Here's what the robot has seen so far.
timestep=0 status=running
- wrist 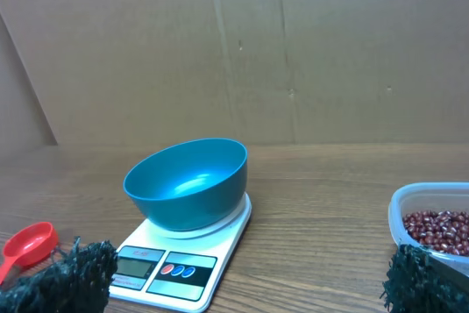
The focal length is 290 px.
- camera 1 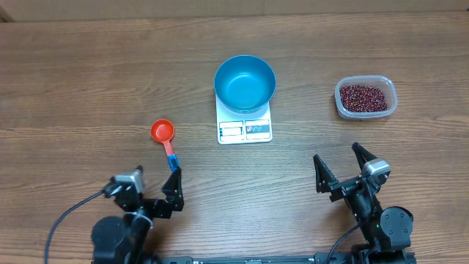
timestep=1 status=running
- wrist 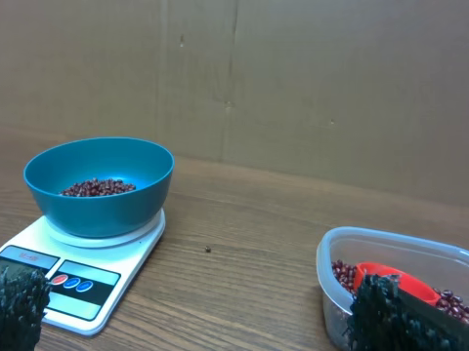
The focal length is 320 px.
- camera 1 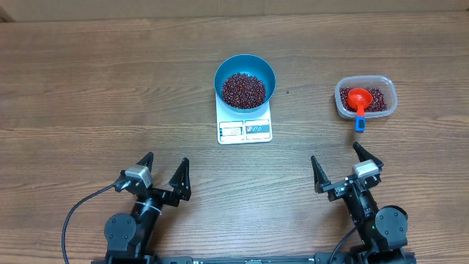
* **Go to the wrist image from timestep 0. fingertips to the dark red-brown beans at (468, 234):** 10.8 in
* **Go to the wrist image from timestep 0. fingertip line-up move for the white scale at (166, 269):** Left by 4.2 in; down by 7.5 in
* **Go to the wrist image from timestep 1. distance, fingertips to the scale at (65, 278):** 10.6 in
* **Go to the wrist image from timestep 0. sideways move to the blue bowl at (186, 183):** Left by 4.5 in
